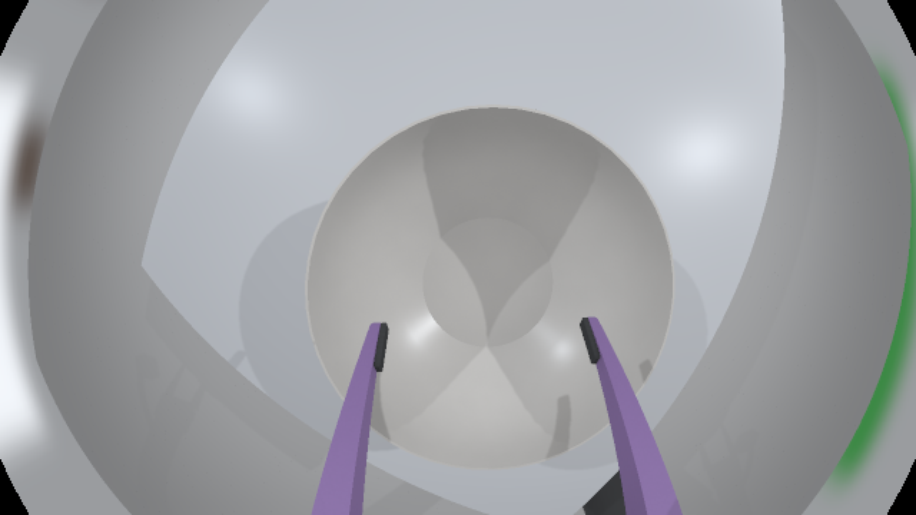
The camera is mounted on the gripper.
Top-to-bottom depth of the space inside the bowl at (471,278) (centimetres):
7.1 cm
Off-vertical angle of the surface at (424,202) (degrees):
48 degrees
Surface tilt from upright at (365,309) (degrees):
37 degrees
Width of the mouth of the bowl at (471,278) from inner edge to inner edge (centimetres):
17.2 cm
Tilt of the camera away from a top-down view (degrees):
4 degrees
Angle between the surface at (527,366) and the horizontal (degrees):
40 degrees
